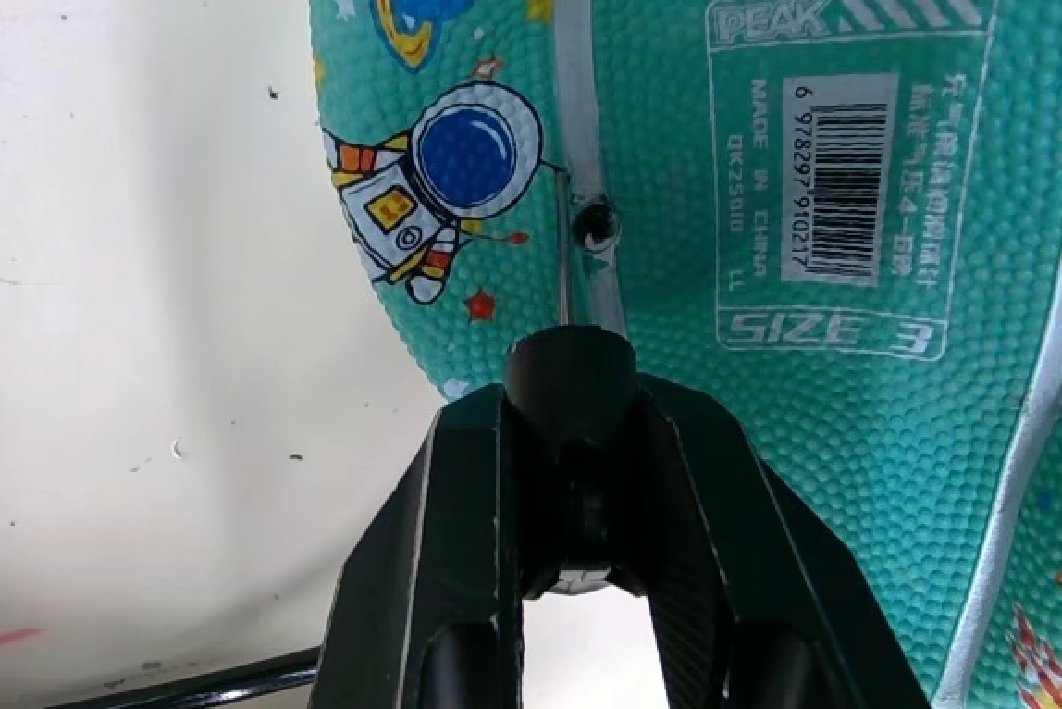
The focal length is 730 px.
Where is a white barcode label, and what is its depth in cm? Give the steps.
Position in the image: (839, 117)
Edges: (838, 281), (840, 76)
Apparent size = √((840 - 838)² + (281 - 76)²) = 205 px
Physical size ≈ 2.8 cm
Distance from the camera = focal length · physical size / apparent size = 730 · 2.8 / 205 = 10.0 cm
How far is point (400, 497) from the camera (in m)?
0.07
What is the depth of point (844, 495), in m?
0.11
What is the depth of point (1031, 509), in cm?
9.8
